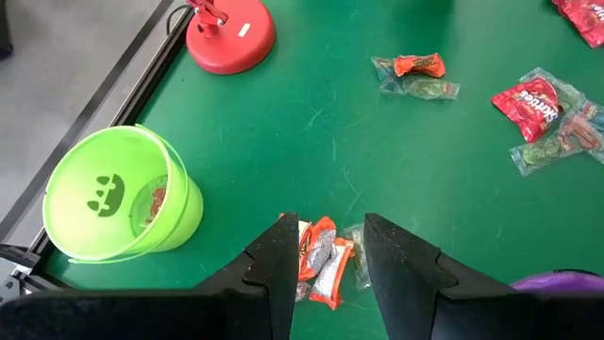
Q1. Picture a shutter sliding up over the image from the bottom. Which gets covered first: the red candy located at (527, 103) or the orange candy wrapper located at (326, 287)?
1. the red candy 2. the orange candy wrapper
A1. 2

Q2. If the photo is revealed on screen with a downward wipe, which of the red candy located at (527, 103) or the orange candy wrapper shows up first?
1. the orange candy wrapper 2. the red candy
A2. 2

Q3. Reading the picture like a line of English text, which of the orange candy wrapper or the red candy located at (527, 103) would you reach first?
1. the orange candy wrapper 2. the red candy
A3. 1

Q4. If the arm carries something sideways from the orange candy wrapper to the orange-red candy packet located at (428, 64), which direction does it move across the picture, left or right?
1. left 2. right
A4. 2

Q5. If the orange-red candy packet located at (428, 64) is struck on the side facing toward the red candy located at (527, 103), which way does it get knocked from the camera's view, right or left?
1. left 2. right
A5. 1

